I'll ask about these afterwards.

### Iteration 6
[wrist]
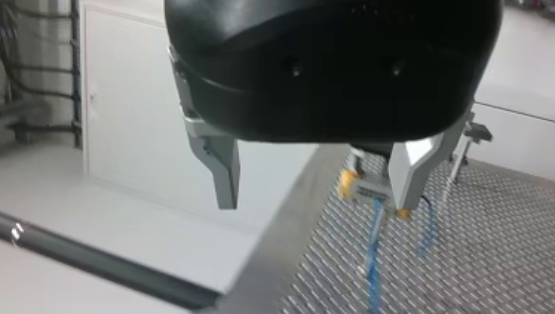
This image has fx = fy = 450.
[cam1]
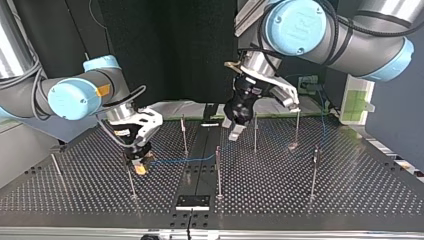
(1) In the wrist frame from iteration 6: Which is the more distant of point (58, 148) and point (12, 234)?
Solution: Point (58, 148) is deeper.
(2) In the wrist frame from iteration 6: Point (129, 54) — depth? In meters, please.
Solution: Somewhere near 1.61m.

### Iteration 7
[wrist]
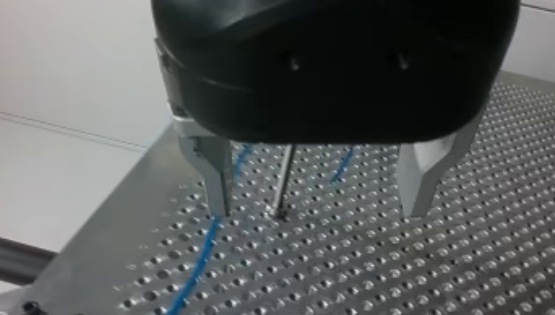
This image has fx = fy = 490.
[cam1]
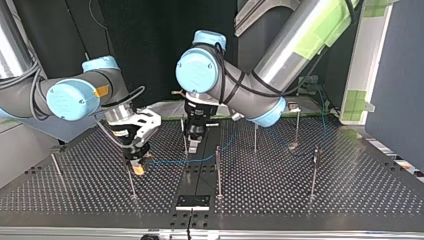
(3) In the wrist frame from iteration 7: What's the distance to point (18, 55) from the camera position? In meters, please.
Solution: Looks like 1.52m.
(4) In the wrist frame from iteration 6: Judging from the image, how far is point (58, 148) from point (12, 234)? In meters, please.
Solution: 1.73m
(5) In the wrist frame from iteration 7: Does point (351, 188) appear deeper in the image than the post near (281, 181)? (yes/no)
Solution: Yes.
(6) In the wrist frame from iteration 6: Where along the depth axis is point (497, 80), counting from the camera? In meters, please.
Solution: 1.47m, roughly.
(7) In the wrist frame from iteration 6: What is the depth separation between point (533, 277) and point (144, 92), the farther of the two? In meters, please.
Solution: 1.07m.
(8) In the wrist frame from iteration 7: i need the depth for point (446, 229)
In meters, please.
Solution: Close to 0.43m.
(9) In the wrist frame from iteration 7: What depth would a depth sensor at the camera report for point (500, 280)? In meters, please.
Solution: The camera is 0.39m from point (500, 280).
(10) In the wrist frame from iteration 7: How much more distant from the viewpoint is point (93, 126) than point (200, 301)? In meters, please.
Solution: 1.29m behind.
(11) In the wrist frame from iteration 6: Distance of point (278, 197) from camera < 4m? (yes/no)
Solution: Yes.
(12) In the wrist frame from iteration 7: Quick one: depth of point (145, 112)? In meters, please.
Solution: 1.55m.
